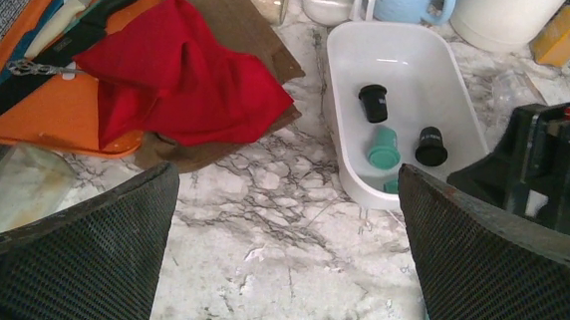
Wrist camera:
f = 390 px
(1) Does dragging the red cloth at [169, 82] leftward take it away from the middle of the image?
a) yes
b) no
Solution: a) yes
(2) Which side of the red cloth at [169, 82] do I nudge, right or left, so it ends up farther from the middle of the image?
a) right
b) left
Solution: a) right
